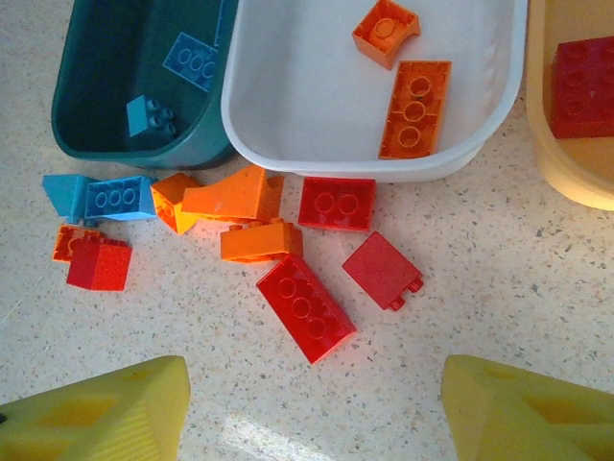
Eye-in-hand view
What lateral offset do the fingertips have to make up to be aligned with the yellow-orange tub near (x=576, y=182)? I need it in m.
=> 0.110 m right.
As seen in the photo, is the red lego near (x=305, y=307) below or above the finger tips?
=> Above.
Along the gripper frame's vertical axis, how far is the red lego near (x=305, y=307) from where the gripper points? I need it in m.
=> 0.073 m down.
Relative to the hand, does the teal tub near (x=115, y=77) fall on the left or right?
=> Left.
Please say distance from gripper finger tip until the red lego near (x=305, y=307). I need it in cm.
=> Approximately 14.3 cm.
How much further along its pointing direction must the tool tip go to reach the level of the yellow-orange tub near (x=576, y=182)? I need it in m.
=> Approximately 0.081 m.
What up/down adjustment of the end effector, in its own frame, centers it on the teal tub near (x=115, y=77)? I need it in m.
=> 0.051 m up.
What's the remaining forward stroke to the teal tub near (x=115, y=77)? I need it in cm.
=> Approximately 29.1 cm.
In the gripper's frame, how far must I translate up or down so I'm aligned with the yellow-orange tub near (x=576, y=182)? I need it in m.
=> 0.023 m up.
